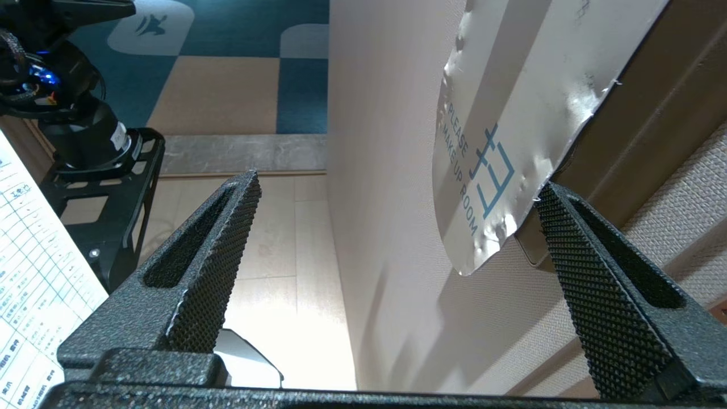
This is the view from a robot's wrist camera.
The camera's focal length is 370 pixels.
[request] how far is the point at (388, 151) from the point at (692, 390) in real life
Give it in cm.
[reply] 39.6 centimeters
[request] Range to the point at (309, 107) in cm?
[reply] 177.0 centimeters
[request] how far away is the point at (388, 151) from the camera in this shot
Give it in cm.
[reply] 44.6 centimeters
[request] distance from the point at (97, 143) to the point at (700, 86) in cm?
[reply] 60.8 centimeters
[request] Guess how far the point at (692, 390) is from the lens. Give it in cm.
[reply] 6.2 centimeters
[request] Camera distance of the point at (97, 143) in cm?
[reply] 49.9 centimeters
